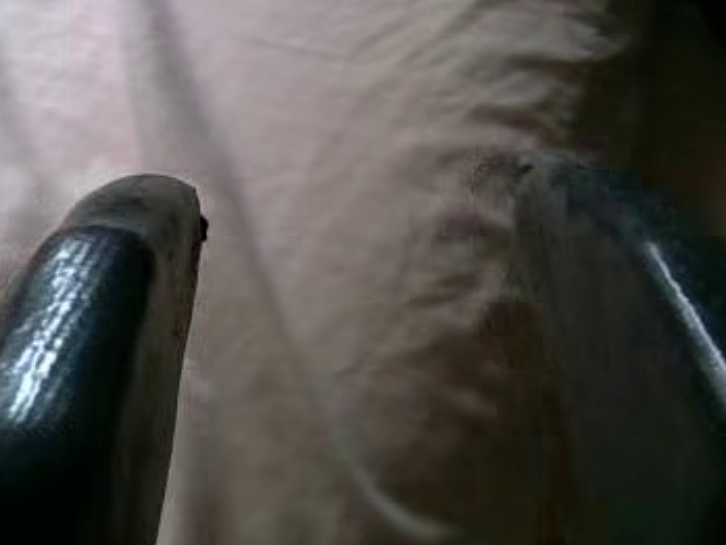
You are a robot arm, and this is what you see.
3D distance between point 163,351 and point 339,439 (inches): 5.6
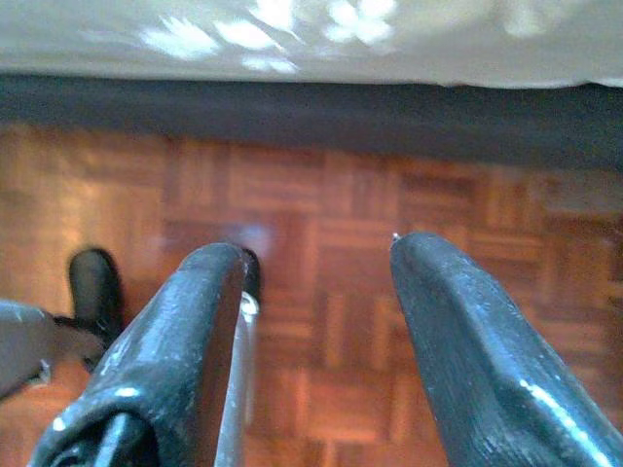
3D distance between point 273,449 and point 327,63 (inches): 25.9
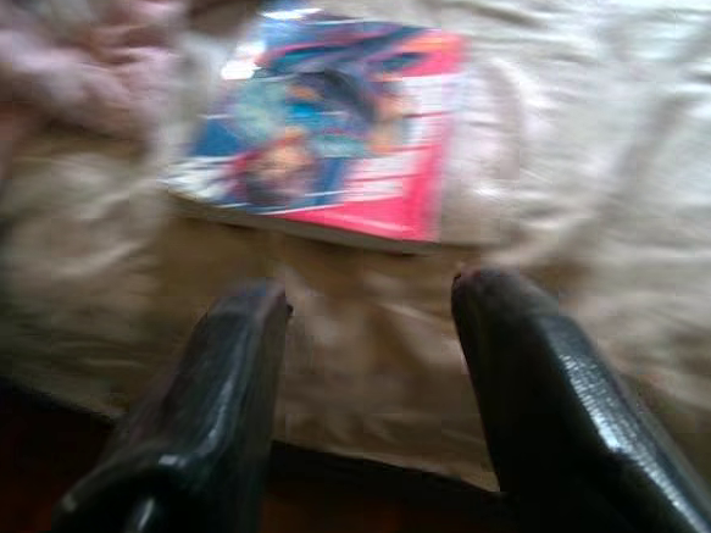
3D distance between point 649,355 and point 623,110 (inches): 6.8
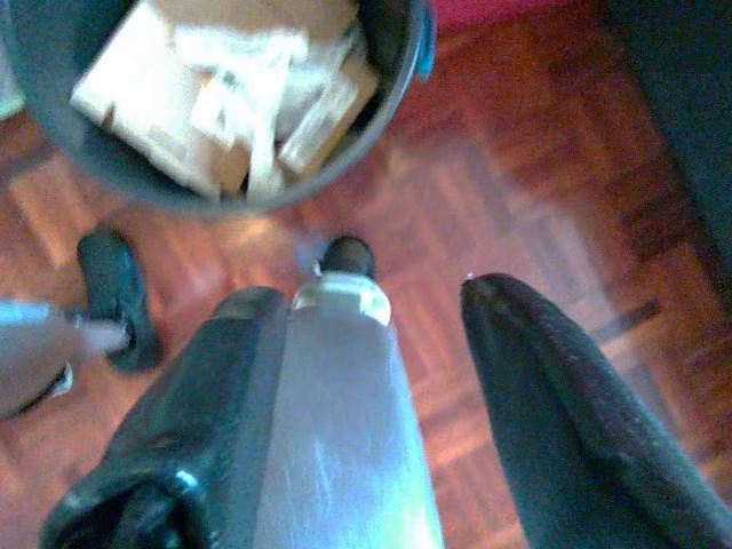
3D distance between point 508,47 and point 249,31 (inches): 12.9
